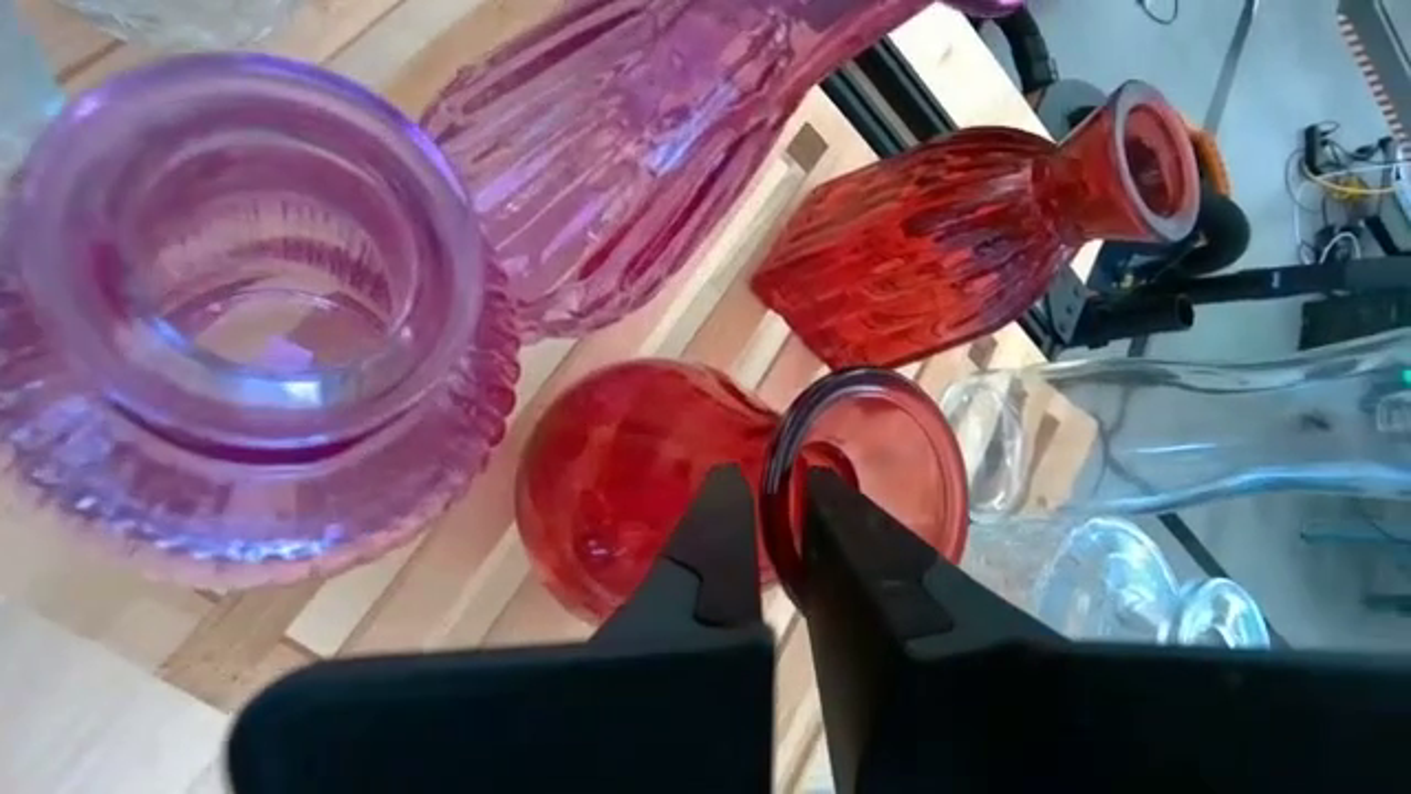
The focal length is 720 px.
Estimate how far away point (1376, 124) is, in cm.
345.4
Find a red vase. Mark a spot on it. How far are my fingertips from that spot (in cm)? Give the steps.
Where the fingertips would meet: at (770, 514), depth ≈ 10.9 cm
Red vase: at (922, 250), depth ≈ 18.9 cm
Forward = object depth - fingertip depth = 18.9 - 10.9 = 8.0 cm
Right of the fingertips ≈ 4.8 cm
Down from the fingertips ≈ -5.6 cm
Straight-line distance = sqrt(forward^2 + right^2 + down^2) = sqrt(8.0^2 + 4.8^2 + (-5.6)^2) = 10.9 cm
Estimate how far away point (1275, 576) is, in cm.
267.1
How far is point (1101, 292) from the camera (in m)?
1.412
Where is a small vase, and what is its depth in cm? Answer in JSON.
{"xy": [653, 422], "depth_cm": 14.9}
